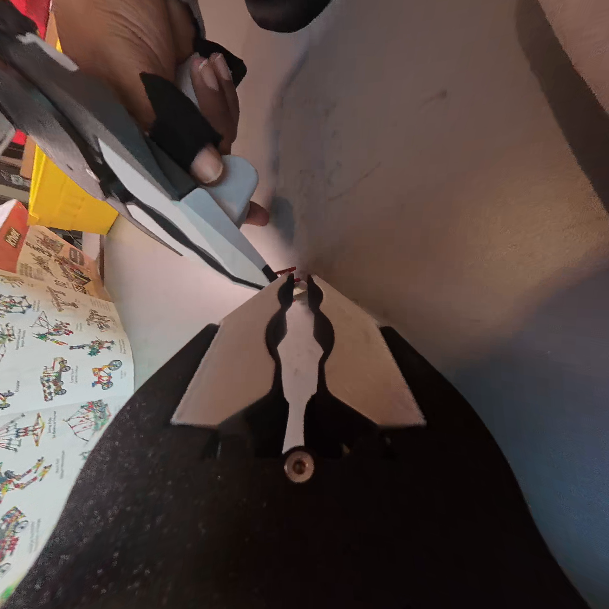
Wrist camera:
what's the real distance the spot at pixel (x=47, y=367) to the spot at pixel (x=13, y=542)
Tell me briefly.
Roughly 15.4 cm in a straight line.

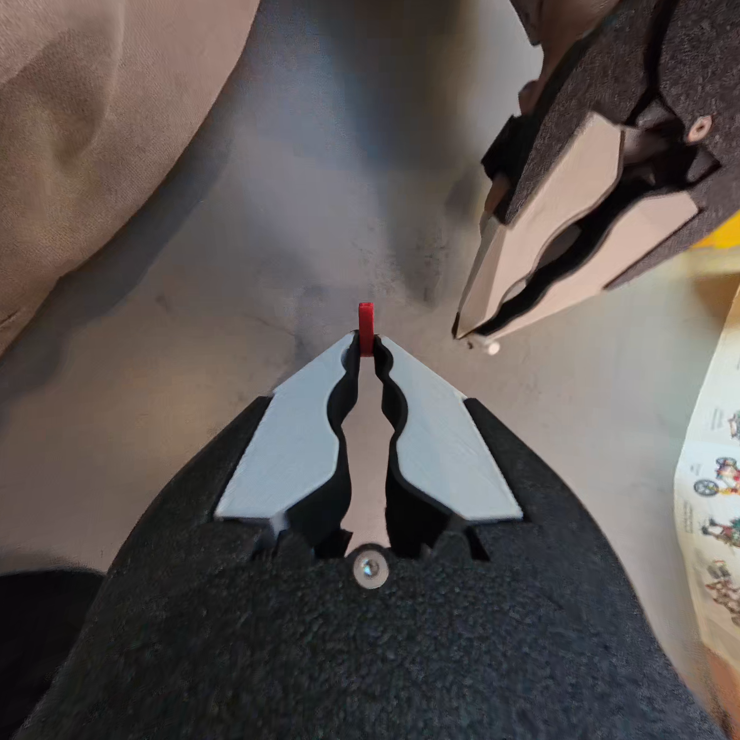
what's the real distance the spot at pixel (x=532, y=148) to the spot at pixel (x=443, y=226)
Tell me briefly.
Roughly 9.4 cm in a straight line.

